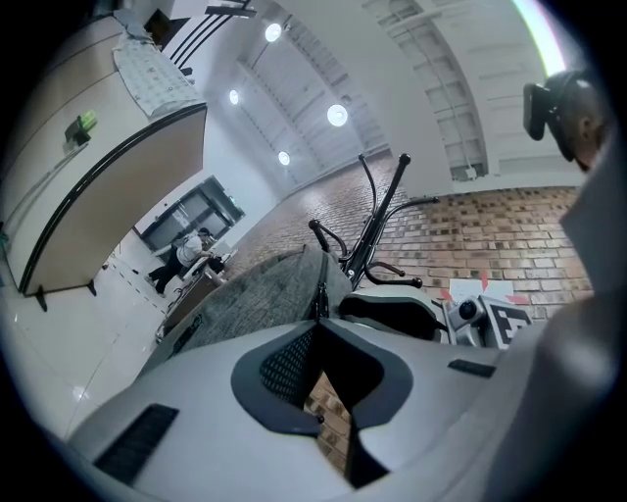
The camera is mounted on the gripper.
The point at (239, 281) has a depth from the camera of 13 cm.
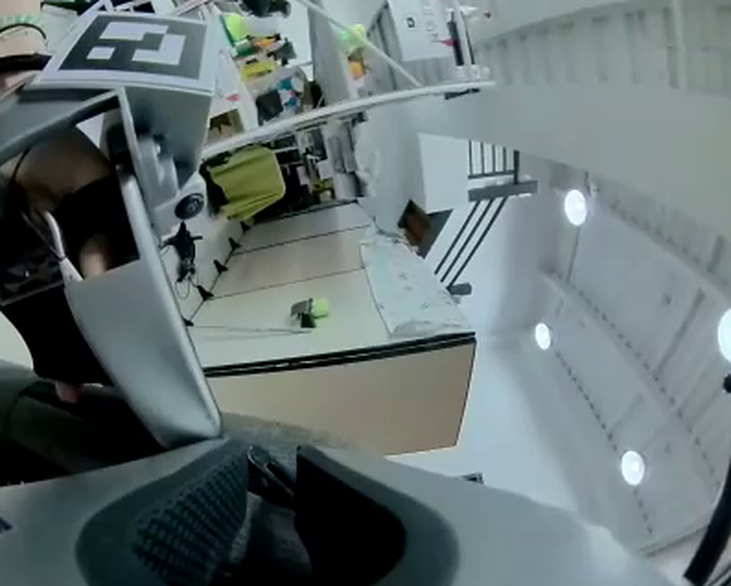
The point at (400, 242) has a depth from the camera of 242 cm.
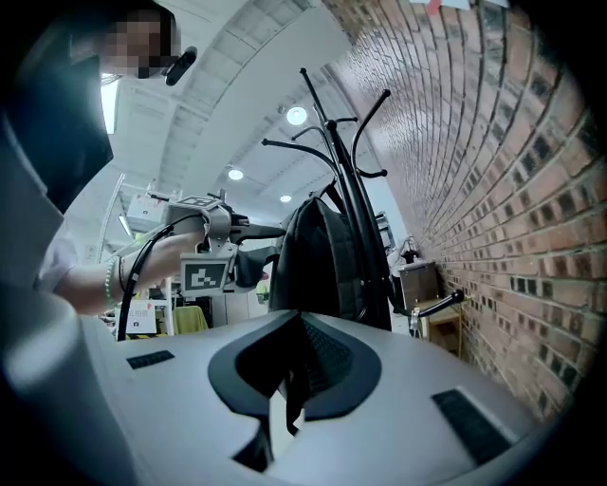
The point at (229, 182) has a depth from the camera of 521 cm.
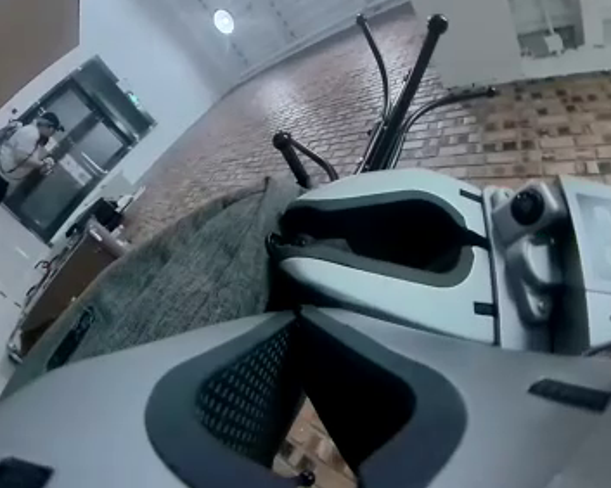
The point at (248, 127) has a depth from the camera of 240 cm.
